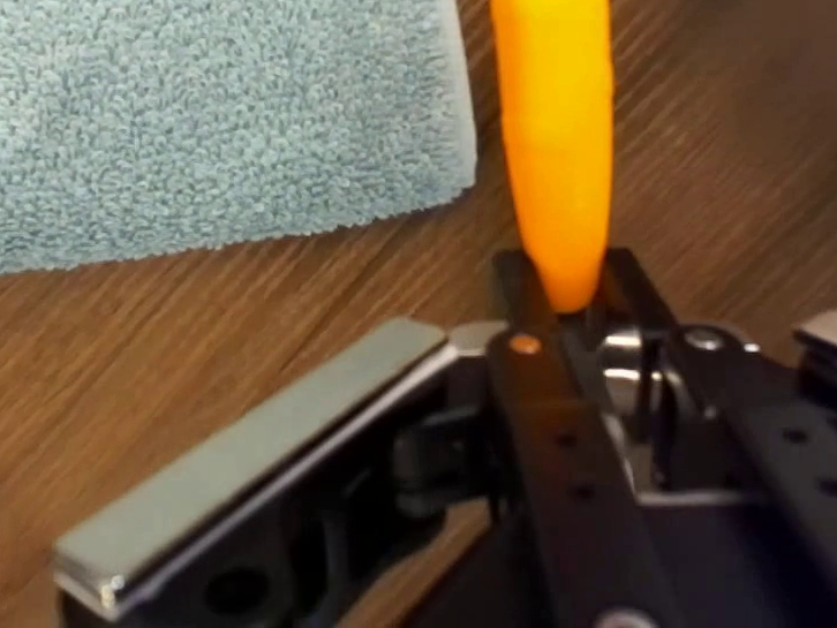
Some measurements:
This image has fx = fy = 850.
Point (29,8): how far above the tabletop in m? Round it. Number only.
0.02

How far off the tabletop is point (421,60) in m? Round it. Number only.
0.02

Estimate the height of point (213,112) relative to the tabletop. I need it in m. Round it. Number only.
0.02

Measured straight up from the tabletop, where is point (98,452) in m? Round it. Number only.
0.00

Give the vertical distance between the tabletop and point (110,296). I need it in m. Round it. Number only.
0.00

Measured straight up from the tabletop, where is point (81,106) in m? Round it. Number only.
0.02

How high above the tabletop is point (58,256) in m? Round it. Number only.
0.02

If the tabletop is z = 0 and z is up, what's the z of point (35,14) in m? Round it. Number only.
0.02

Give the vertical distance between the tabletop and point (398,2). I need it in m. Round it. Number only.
0.02

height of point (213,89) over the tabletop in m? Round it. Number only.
0.02

